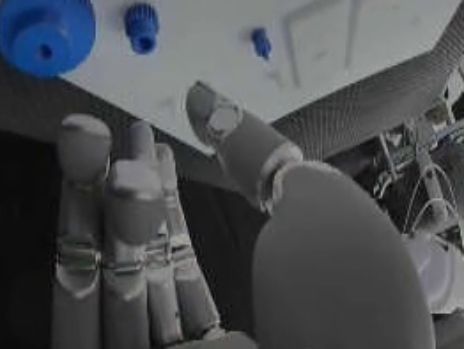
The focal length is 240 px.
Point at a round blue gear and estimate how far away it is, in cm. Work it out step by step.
Pixel: (142, 22)
Endpoints: (141, 4), (141, 54)
Size in the image = 54 - 4 = 50 px
Actual size: about 2.5 cm
Depth = focal length * actual size / size in the image = 240 * 2.5 / 50 = 12.0 cm
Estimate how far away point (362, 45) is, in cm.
21.9
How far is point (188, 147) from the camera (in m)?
0.350
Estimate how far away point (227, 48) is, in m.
0.189
